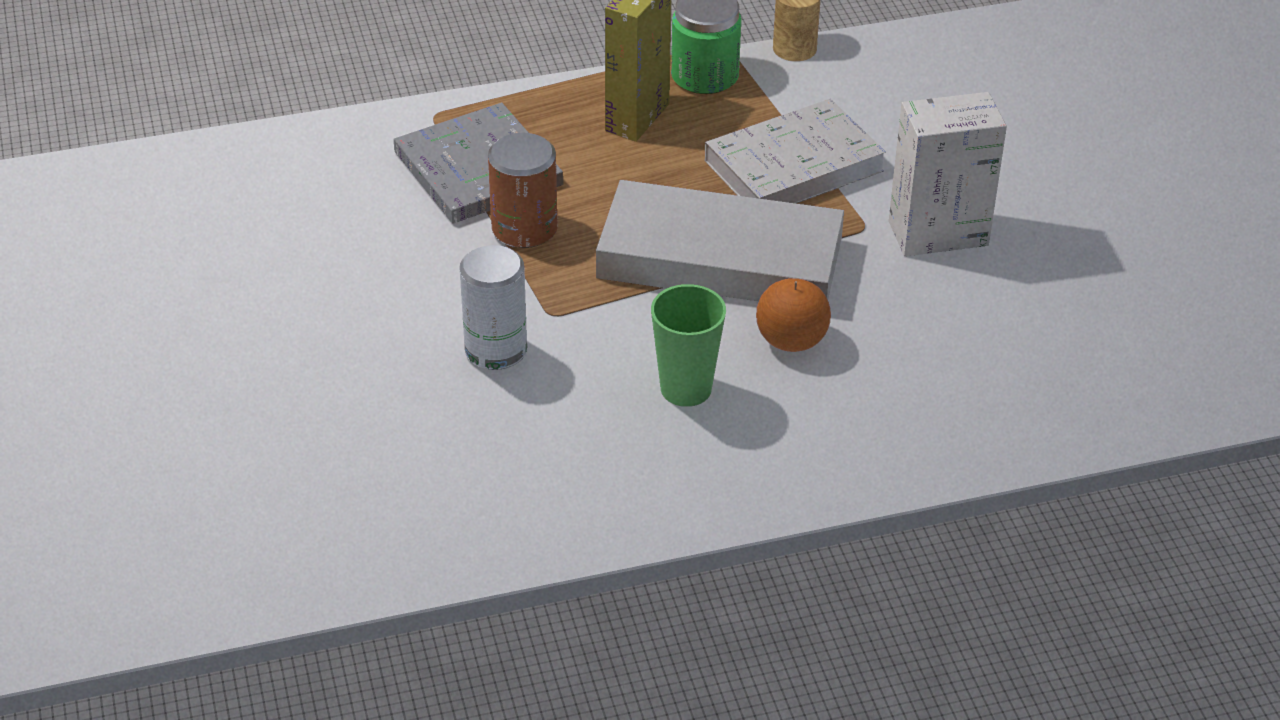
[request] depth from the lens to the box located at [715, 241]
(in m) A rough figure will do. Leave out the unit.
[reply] 2.4
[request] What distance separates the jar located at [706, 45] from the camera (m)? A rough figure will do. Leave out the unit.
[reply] 2.6
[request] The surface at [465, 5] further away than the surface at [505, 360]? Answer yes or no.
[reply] yes
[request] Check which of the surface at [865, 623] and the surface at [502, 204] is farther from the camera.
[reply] surface at [865, 623]
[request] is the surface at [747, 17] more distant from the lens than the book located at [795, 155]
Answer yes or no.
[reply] yes
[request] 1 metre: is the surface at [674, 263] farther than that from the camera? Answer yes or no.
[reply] yes
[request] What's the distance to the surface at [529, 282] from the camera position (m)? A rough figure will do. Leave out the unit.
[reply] 2.4
